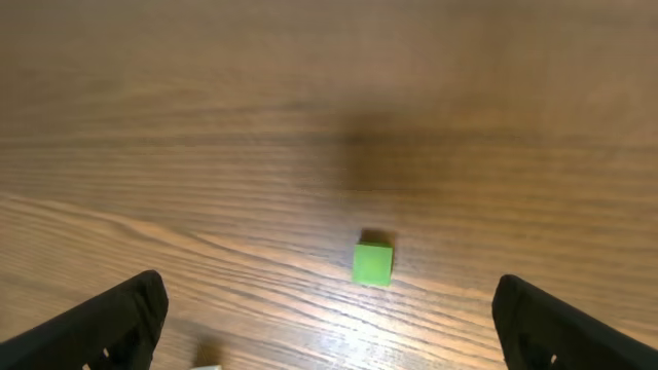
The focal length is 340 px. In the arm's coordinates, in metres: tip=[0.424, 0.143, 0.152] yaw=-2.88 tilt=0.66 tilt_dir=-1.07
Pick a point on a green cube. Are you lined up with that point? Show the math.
Green cube: pixel (372, 262)
Going straight down, the gripper lands at: (364, 260)
Offset right in the image ≈ 0.006 m
Offset up in the image ≈ -0.001 m
Image right, in the arm's axes = (cos(yaw), sin(yaw)) = (cos(-2.88), sin(-2.88)) = (-0.966, -0.259)
Image up, in the arm's axes = (-sin(yaw), cos(yaw)) = (0.259, -0.966)
Move = offset right * image right + offset up * image up = 0.006 * (-0.966, -0.259) + (-0.001) * (0.259, -0.966) = (-0.006, -0.001) m
Goal = tip + move = (0.424, 0.143) + (-0.006, -0.001) = (0.418, 0.142) m
Distance to move = sqrt((-0.006)^2 + (-0.001)^2) = 0.006 m
Lined up (within 0.02 m)? 0.006 < 0.02, so yes
